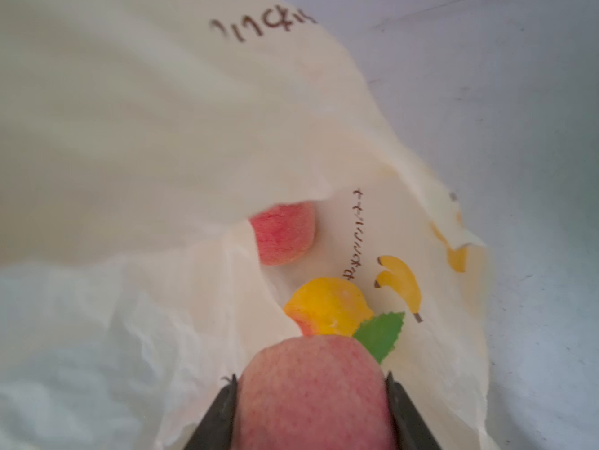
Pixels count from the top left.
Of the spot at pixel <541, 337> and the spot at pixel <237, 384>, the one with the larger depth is the spot at pixel <541, 337>.
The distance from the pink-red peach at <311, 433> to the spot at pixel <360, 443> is 1.2 centimeters.
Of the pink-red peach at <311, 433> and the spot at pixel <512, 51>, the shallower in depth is the pink-red peach at <311, 433>.
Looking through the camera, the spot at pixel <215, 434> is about 7.3 centimeters away.
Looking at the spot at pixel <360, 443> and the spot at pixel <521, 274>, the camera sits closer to the spot at pixel <360, 443>.
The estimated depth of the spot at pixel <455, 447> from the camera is 19.8 centimeters.
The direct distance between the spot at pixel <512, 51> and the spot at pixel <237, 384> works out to 26.2 centimeters.
